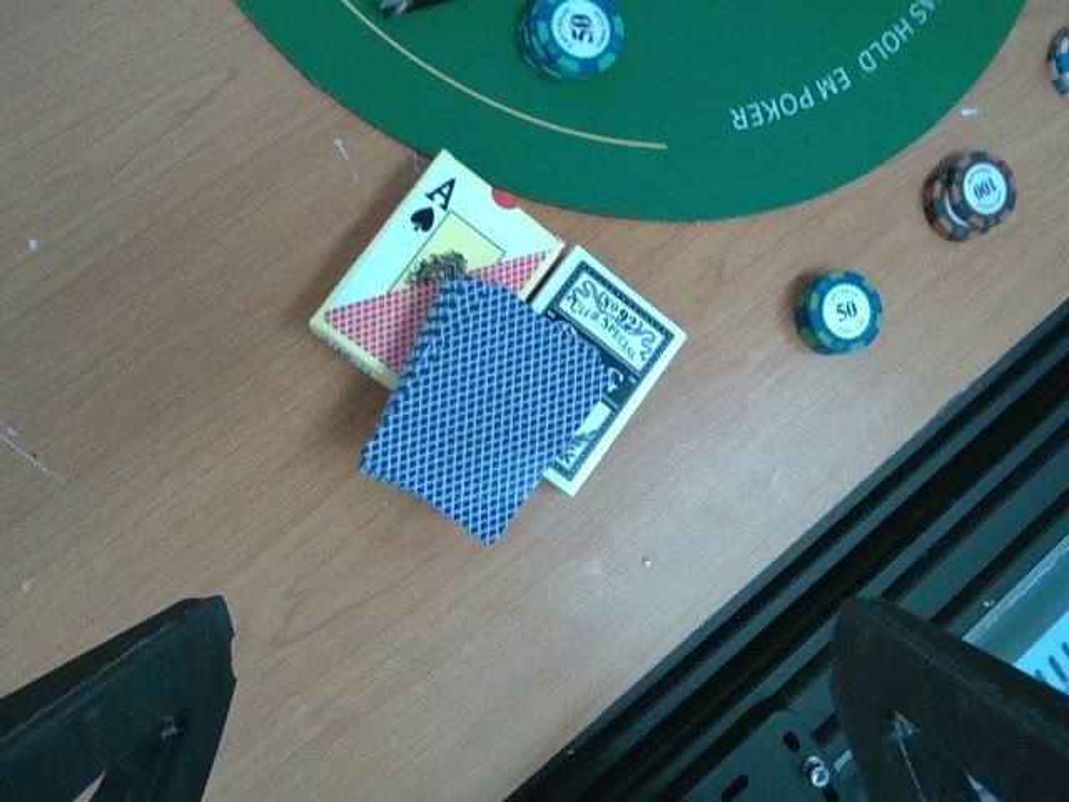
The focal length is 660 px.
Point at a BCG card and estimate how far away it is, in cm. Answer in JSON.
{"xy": [455, 226], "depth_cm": 27.1}
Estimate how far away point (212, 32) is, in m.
0.276
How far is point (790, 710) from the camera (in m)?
0.310
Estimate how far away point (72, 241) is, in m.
0.263
